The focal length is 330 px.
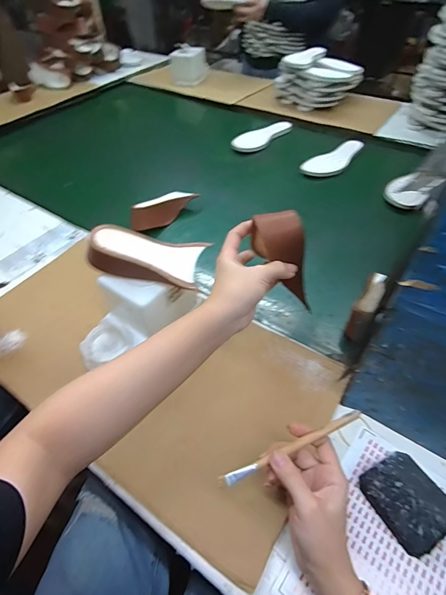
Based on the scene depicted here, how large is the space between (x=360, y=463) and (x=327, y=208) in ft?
1.98

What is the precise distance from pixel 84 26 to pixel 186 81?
0.42 m

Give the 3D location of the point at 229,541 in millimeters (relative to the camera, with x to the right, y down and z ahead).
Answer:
(7, 257, 347)

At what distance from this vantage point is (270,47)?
1.32 metres

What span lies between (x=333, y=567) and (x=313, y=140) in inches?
40.61

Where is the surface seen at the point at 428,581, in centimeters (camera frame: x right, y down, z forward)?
(20.1, 27.8, 32.2)

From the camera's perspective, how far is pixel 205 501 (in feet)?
1.22

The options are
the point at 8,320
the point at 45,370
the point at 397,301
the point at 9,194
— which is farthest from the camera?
the point at 9,194

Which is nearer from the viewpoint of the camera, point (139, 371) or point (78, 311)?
point (139, 371)

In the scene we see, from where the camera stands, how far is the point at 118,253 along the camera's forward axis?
432 mm

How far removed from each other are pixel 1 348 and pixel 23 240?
11.24 inches

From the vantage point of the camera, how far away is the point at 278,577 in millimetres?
327

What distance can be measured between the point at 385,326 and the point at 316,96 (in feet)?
3.35

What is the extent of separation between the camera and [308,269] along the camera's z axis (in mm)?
848

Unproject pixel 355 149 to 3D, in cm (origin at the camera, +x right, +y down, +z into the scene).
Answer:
(37.3, -41.5, 92.5)

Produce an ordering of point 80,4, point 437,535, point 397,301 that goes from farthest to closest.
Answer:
1. point 80,4
2. point 437,535
3. point 397,301

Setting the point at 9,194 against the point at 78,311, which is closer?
the point at 78,311

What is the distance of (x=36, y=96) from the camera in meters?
1.24

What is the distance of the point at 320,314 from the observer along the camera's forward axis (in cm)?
56.9

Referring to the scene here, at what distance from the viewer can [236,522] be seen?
357 mm

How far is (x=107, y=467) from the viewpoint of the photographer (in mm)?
400

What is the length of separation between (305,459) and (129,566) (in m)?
0.32

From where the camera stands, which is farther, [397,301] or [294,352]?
[294,352]
